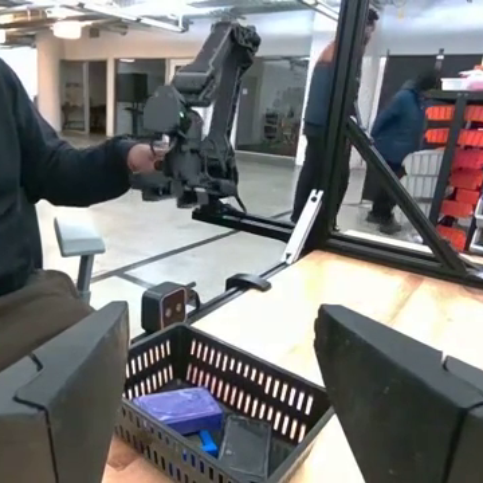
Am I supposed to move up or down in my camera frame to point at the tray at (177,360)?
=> Down
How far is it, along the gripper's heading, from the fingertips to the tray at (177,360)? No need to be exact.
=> 23 cm
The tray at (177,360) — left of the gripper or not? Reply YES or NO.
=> YES
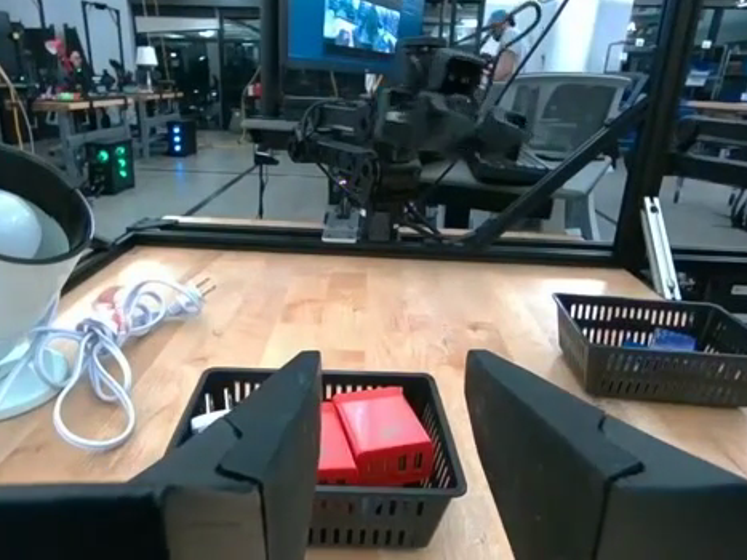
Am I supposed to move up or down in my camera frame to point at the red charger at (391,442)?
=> Down
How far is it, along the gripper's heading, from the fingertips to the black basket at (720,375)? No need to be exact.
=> 26 cm
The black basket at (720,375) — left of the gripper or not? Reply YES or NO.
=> NO
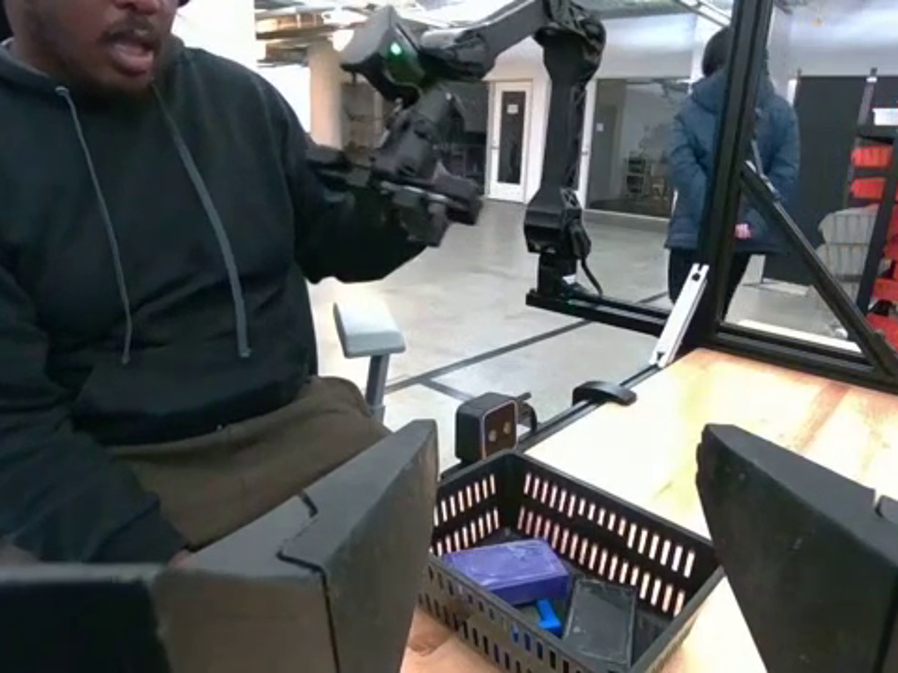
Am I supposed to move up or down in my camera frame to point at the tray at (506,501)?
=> Down
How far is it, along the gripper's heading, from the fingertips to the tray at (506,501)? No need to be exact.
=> 23 cm
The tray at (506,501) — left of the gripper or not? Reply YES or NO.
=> YES
